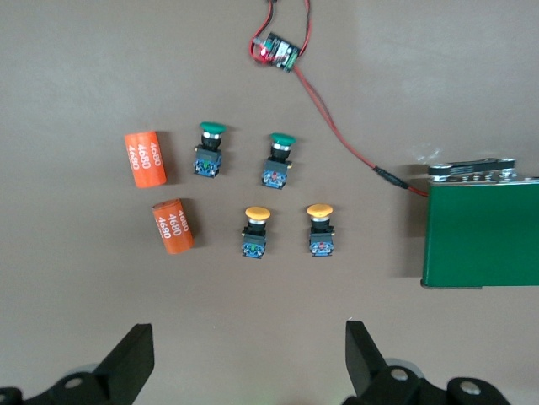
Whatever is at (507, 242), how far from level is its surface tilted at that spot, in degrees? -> 2
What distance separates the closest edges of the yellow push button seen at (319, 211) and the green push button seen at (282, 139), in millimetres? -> 100
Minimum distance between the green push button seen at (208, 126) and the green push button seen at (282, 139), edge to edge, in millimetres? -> 67
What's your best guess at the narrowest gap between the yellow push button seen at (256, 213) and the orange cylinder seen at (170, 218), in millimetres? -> 96
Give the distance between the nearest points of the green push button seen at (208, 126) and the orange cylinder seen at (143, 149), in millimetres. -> 73
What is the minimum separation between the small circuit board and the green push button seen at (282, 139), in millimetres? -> 85
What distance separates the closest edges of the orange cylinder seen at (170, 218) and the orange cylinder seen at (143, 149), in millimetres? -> 28
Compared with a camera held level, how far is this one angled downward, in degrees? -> 73
